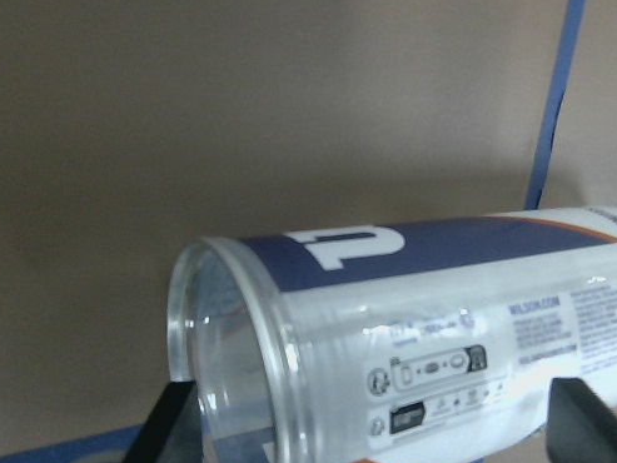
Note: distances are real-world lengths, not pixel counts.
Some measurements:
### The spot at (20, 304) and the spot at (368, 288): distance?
9.2 cm

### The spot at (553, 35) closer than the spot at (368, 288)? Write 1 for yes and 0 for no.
0

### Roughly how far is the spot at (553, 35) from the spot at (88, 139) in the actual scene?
17.2 cm

